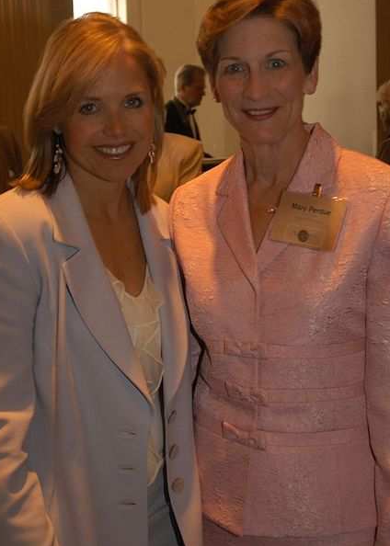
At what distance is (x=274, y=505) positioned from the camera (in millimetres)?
1744

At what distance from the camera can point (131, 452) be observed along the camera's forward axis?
1.69 metres

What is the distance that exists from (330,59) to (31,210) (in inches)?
320

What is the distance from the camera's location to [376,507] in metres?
1.75

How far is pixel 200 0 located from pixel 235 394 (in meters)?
8.45

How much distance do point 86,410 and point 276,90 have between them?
0.77m

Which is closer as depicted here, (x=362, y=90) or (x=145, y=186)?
(x=145, y=186)

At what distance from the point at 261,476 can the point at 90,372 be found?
1.37ft

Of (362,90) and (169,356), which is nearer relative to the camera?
(169,356)

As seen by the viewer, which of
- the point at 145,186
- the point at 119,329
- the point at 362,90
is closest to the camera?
the point at 119,329

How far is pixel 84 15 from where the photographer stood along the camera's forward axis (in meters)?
1.80

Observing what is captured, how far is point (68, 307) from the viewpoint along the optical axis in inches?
64.7

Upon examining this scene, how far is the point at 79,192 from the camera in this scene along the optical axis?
5.93 ft

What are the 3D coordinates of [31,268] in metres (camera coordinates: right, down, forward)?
(-0.31, -0.01, 1.59)

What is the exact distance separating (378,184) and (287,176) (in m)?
0.25

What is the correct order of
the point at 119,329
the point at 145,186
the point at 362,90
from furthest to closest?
the point at 362,90 > the point at 145,186 > the point at 119,329

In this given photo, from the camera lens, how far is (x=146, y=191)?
1969mm

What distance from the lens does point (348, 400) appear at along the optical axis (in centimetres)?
174

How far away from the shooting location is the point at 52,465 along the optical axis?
5.39ft

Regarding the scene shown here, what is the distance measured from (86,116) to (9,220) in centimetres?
29

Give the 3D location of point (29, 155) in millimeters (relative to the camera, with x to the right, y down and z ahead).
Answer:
(-345, -245, 1771)

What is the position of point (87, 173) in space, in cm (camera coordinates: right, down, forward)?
(-23, -21, 180)
